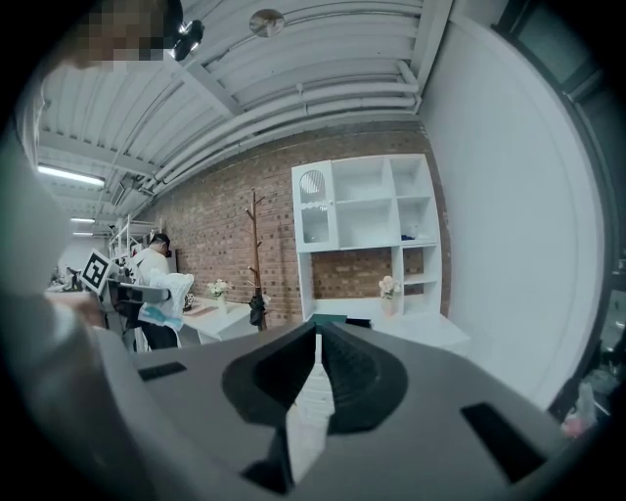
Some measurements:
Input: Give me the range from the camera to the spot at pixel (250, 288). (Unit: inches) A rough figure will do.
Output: It's about 59in away.
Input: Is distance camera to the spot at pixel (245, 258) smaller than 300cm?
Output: Yes.
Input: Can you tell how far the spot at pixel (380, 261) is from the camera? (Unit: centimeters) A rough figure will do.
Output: 122cm from the camera.
